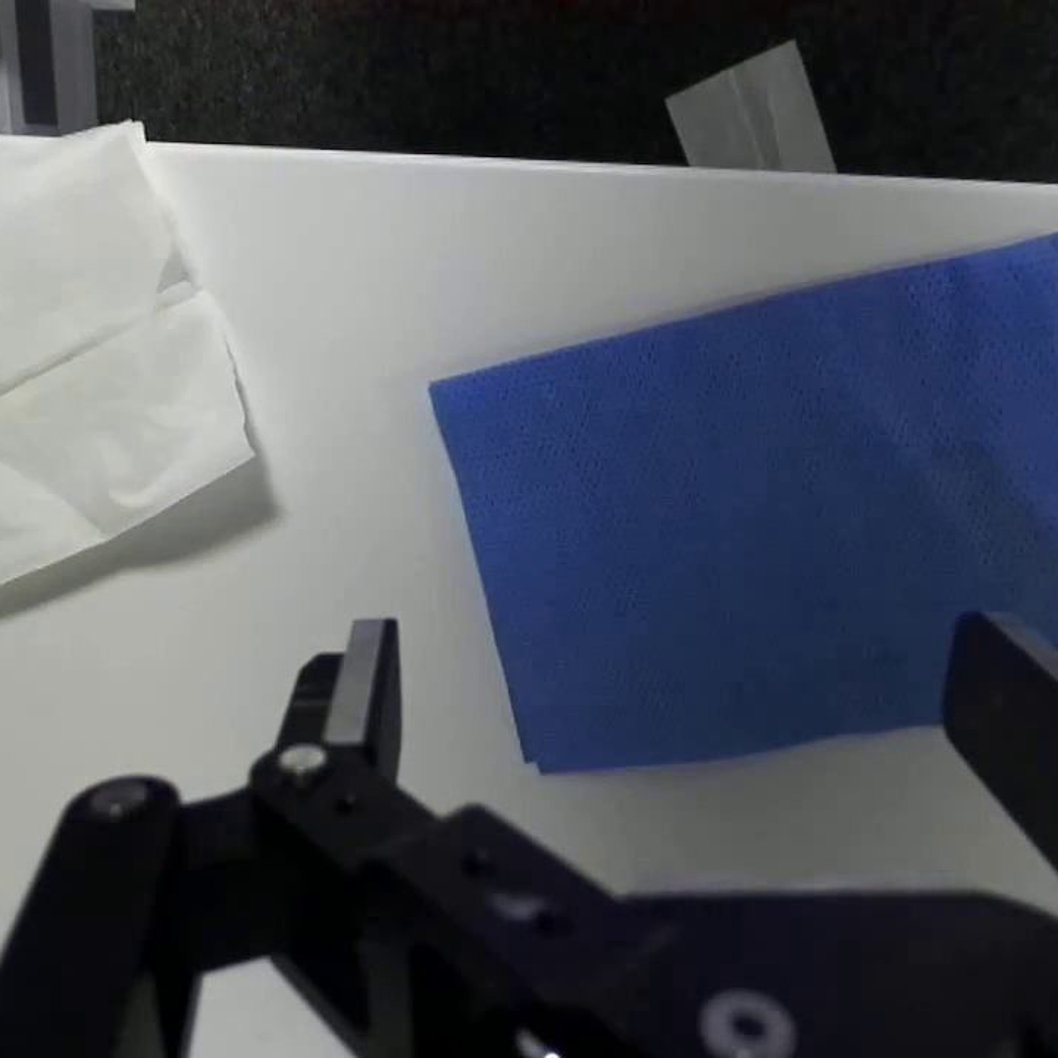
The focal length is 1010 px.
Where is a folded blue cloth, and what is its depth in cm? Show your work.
Position in the image: (763, 498)
Endpoints: (746, 304), (837, 736)
Size in the image = sqrt((837 - 746)^2 + (736 - 304)^2) = 441 px
Real size ≈ 19.1 cm
Distance from the camera = focal length * real size / size in the image = 1010 * 19.1 / 441 = 43.7 cm
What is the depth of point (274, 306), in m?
0.44
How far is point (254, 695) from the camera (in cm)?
49.7
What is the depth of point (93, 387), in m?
0.47
